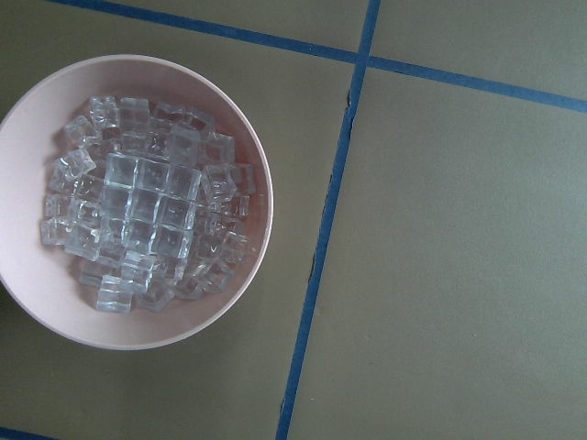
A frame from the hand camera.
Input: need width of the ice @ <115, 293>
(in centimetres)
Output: Probably around 2.5 centimetres.
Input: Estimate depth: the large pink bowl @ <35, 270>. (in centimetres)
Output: It's 32.1 centimetres away.
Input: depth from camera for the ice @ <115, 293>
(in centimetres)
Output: Roughly 33.4 centimetres from the viewpoint.
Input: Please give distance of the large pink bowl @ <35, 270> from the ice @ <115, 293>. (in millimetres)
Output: Looks like 60 millimetres.
